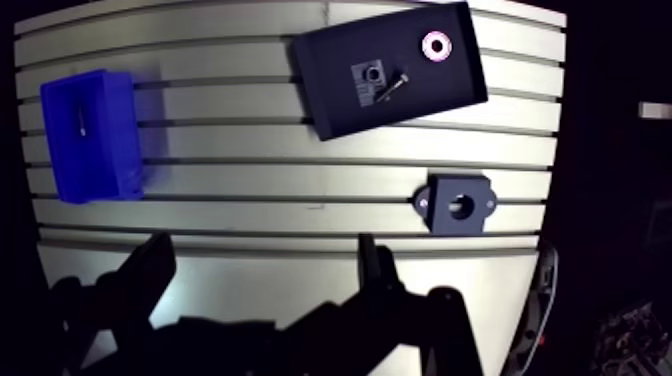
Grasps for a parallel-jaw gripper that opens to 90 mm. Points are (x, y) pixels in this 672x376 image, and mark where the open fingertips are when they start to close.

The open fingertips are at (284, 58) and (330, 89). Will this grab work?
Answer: Yes

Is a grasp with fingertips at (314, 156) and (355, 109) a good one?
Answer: Yes

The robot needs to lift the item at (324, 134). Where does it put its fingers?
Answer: [[330, 148], [346, 117]]

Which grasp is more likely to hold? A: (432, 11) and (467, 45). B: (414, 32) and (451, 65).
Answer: B

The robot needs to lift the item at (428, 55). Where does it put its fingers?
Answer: [[428, 25], [437, 70]]

